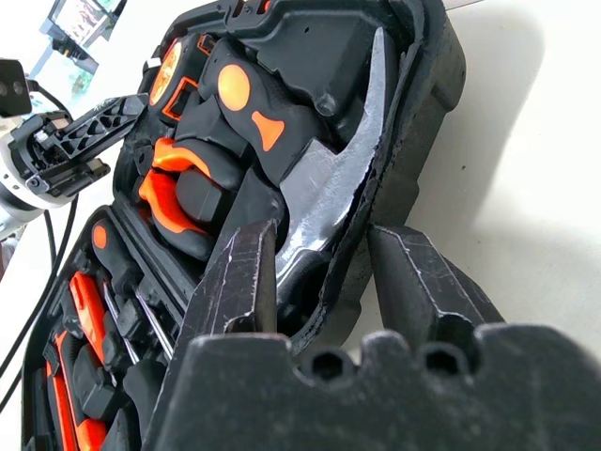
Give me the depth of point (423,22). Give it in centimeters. 9.3 centimeters
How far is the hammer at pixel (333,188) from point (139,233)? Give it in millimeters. 151 millimeters
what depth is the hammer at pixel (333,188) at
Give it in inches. 3.8 inches
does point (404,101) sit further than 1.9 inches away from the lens Yes
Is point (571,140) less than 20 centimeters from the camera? Yes
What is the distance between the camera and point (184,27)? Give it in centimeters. 24.1 centimeters
